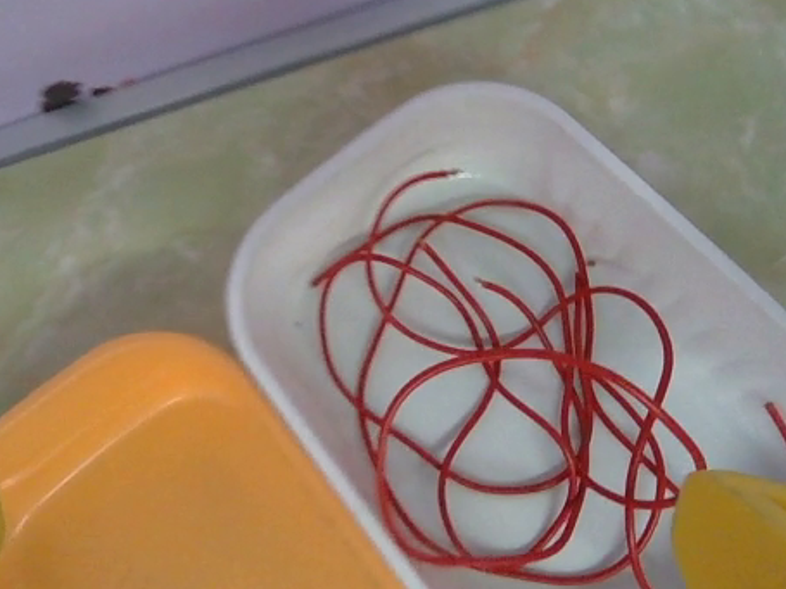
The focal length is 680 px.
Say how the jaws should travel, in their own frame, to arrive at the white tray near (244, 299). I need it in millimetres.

37 millimetres to the left; 76 millimetres down; 156 millimetres forward

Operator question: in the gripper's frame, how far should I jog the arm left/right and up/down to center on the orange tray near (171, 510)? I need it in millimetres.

73 millimetres to the left; 178 millimetres down

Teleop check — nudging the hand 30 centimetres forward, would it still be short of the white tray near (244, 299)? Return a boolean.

false

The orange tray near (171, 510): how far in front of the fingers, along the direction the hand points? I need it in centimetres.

13.8 centimetres

